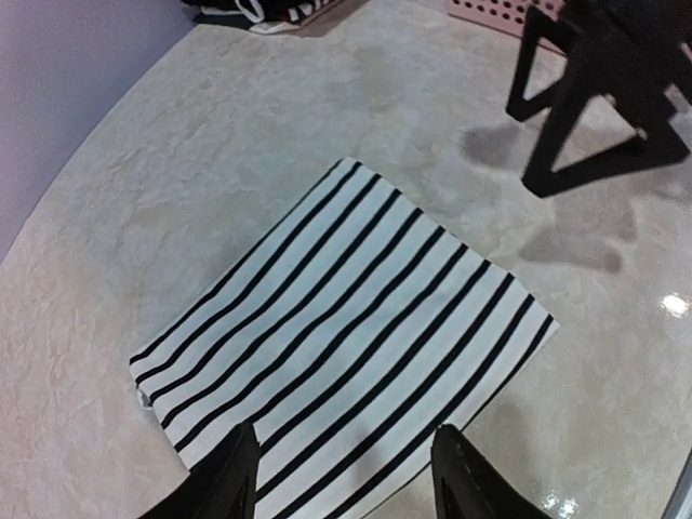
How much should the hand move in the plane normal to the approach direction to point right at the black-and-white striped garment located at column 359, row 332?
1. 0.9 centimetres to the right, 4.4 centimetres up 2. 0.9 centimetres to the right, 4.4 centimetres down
2
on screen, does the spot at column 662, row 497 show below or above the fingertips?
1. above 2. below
2
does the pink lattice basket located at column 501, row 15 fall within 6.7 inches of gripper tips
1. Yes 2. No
2
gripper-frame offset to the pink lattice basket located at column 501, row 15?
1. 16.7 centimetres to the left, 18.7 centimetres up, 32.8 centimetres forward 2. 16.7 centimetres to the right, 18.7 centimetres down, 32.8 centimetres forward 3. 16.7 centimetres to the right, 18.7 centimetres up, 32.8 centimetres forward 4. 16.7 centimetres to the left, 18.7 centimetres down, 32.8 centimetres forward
3
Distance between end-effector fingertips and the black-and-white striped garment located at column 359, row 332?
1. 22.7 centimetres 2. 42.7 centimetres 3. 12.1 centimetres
3
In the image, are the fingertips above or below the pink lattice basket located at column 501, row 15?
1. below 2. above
1
